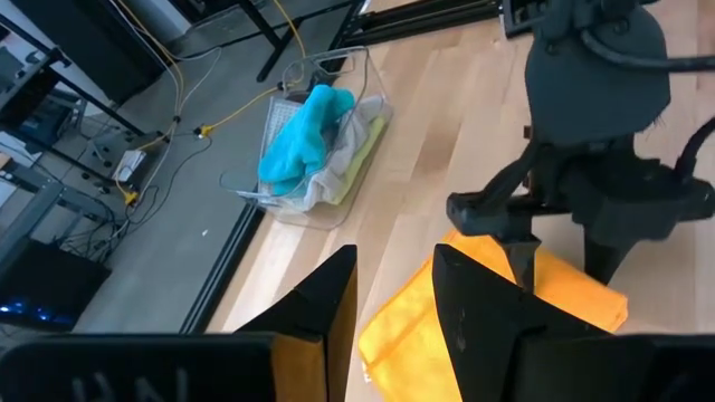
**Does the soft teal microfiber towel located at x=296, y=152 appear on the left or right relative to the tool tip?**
Should be left.

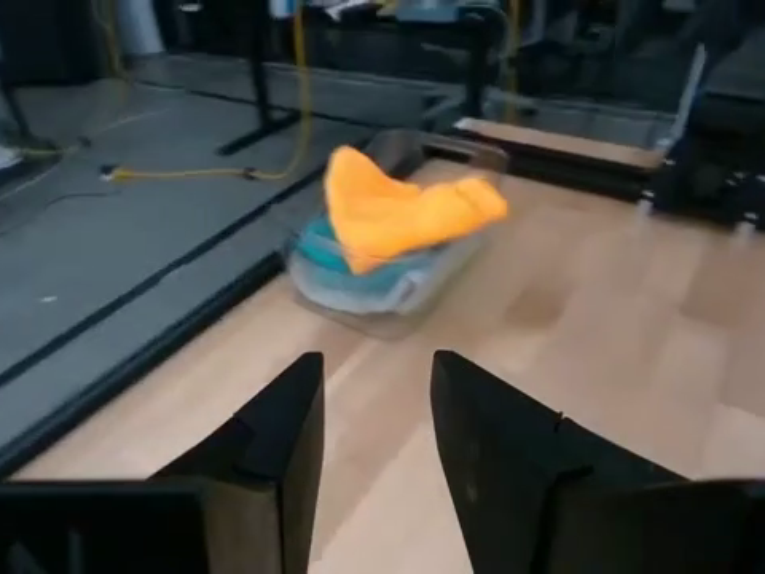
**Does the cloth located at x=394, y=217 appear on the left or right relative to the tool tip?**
Should be right.

